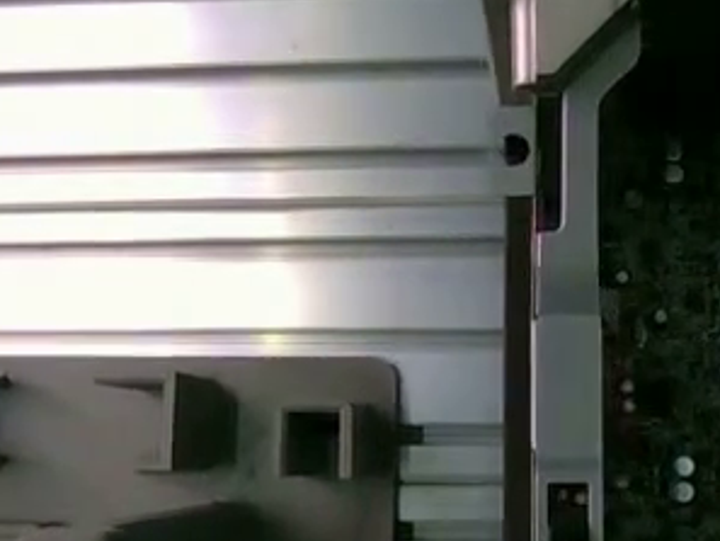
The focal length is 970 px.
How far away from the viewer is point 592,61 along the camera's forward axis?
24.6 cm

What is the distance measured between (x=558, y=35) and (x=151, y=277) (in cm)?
24.2

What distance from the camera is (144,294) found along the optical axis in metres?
0.43

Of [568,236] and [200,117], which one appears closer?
[568,236]

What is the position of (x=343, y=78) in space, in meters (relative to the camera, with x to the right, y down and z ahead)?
(-0.006, -0.082, 0.425)

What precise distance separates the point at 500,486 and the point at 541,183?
17.9cm

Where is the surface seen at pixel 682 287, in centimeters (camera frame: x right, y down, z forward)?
(12.6, 0.6, 36.4)

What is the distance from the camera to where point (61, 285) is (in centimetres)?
43.7

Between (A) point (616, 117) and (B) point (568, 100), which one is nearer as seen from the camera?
(B) point (568, 100)

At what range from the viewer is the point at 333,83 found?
42.5 cm

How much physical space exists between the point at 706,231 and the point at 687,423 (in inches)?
2.98

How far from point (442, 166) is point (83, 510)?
20.6 centimetres

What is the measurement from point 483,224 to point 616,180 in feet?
0.19

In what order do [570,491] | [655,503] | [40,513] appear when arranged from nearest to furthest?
[570,491]
[655,503]
[40,513]

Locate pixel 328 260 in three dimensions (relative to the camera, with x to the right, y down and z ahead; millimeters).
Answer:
(-12, -4, 413)

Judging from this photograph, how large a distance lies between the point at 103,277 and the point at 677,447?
0.25 metres

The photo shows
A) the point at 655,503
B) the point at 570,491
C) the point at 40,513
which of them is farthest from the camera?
the point at 40,513

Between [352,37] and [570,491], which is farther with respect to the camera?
[352,37]

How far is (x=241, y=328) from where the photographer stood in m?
0.42

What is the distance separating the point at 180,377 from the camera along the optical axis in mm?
377

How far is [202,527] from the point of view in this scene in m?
0.35

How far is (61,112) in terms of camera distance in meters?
0.45

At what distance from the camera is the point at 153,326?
42.5 centimetres
